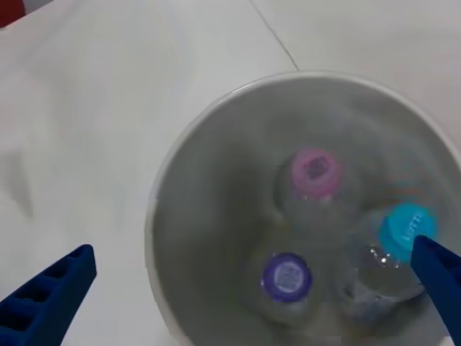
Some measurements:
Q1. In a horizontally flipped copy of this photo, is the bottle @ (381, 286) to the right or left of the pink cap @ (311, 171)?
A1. Left.

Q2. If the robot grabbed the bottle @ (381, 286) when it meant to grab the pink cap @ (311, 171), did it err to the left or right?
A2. Right.

